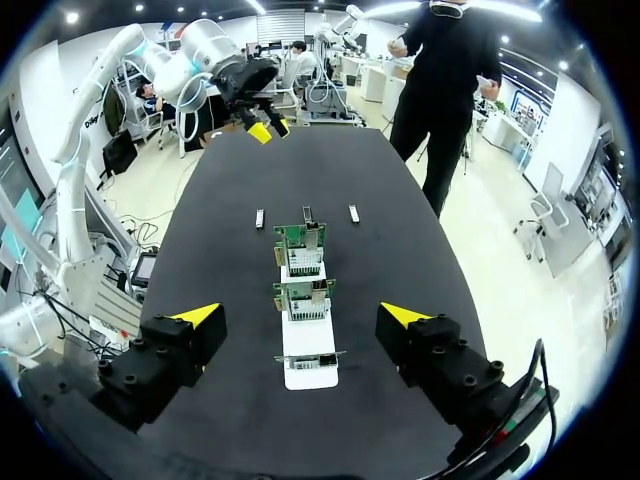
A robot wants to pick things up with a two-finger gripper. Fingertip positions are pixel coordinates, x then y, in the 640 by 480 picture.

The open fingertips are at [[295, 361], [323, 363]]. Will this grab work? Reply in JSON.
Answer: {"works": false, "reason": "too_narrow"}

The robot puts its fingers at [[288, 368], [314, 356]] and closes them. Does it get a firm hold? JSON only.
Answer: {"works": false, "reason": "finger_hits_object"}

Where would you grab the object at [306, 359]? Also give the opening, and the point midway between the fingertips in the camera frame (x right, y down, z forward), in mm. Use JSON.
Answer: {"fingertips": [[308, 349], [310, 375]], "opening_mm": 40, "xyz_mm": [2, 188, 268]}

